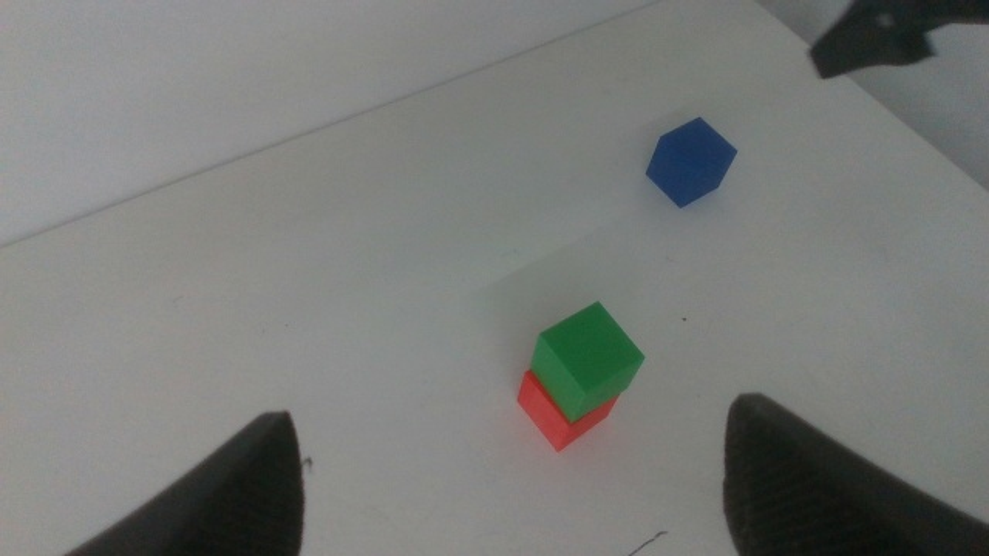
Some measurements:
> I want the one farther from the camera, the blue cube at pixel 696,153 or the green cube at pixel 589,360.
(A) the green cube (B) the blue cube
(B) the blue cube
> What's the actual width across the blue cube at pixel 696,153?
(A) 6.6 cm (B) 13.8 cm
(A) 6.6 cm
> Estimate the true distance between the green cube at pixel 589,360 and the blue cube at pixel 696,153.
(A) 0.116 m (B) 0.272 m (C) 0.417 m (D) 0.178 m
(B) 0.272 m
